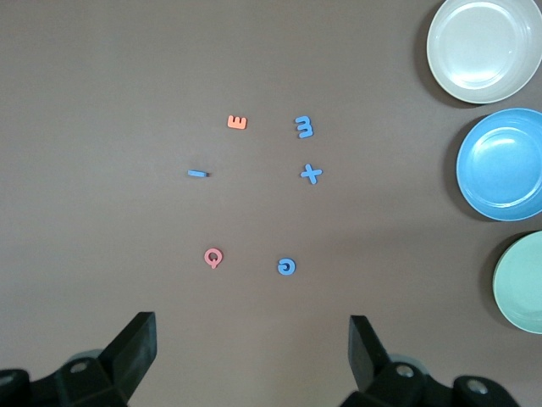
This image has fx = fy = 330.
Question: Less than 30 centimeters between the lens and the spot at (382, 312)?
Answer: no

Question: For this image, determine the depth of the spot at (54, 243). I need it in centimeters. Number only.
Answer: 62.7

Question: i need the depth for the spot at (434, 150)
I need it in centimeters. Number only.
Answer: 59.6

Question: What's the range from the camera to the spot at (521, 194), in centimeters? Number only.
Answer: 59.3

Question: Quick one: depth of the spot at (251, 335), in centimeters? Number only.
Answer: 64.2

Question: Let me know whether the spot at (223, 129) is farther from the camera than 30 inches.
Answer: no

